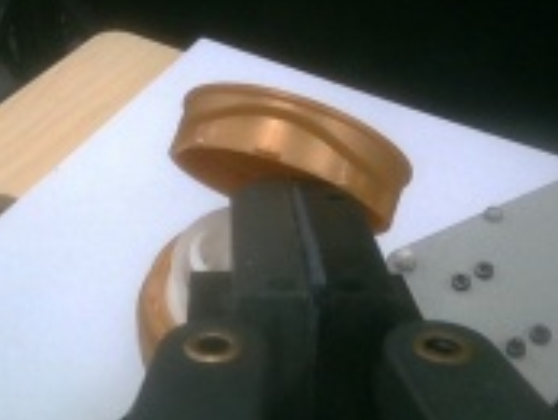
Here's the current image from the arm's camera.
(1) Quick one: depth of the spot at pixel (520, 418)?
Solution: 64 mm
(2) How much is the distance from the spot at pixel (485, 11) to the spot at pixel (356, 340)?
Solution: 895 mm
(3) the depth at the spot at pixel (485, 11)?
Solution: 900 mm
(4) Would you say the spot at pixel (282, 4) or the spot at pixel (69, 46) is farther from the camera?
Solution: The spot at pixel (69, 46)
